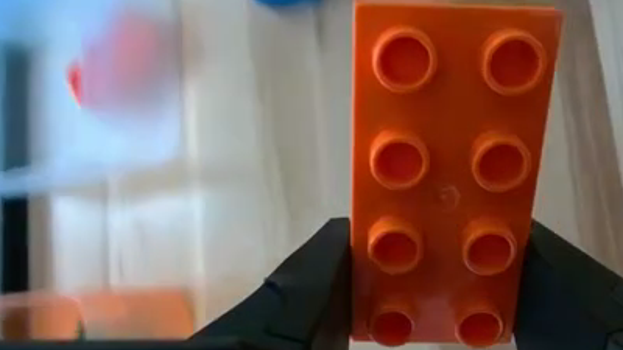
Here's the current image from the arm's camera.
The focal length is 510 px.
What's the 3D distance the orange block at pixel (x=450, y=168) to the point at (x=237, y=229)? The actual distance between the orange block at pixel (x=450, y=168) and the point at (x=237, y=229) is close to 21.5cm.
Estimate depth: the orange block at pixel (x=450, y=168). The distance from the camera to the orange block at pixel (x=450, y=168) is 7.9cm.
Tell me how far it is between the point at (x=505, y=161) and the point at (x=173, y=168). The Euclidean distance from the point at (x=505, y=161) to the point at (x=173, y=168) measures 26.5cm.
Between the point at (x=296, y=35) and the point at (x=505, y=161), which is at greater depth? Between the point at (x=296, y=35) and the point at (x=505, y=161), the object deeper in the scene is the point at (x=296, y=35).
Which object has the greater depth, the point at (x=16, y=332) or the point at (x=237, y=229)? For the point at (x=16, y=332) versus the point at (x=237, y=229), the deeper object is the point at (x=16, y=332).
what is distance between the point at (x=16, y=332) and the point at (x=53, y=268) The vector from the point at (x=16, y=332) to the point at (x=53, y=268) has a length of 5.4cm.
